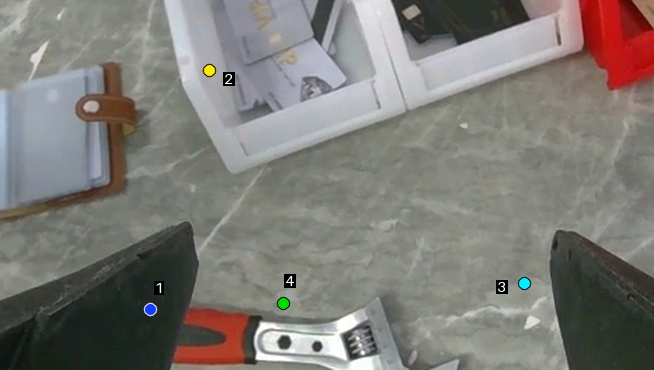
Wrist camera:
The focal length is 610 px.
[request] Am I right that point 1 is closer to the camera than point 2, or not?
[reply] yes
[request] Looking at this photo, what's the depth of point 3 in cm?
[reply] 36.7 centimetres
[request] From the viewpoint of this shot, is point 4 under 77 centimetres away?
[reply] yes
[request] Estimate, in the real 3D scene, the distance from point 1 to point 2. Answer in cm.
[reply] 28.8 centimetres
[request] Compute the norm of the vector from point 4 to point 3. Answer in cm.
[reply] 15.3 centimetres
